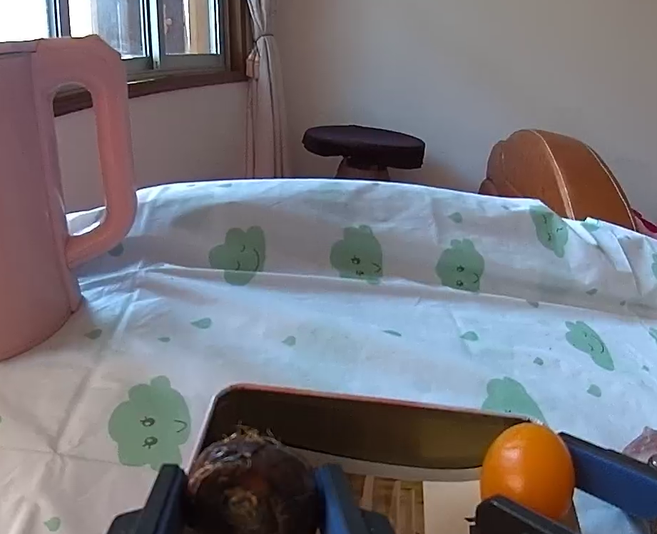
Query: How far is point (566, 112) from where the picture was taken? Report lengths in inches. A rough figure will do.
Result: Around 83 in.
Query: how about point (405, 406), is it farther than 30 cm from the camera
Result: no
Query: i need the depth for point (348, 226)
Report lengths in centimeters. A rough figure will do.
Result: It's roughly 37 cm from the lens.
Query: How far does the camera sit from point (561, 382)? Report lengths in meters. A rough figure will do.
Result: I'd estimate 0.27 m.
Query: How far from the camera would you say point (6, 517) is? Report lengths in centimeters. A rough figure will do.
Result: 13 cm or so.
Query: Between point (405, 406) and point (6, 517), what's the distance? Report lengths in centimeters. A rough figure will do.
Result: Around 19 cm, point to point.
